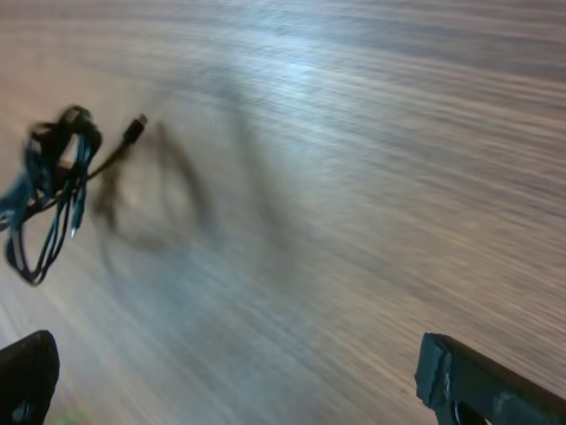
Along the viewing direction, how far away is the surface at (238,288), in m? 0.243 m
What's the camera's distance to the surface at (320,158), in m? 0.207 m
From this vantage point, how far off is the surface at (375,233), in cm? 19.3 cm
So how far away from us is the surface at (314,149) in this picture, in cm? 20.8 cm
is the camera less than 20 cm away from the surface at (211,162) no
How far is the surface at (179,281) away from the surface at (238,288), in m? 0.056 m
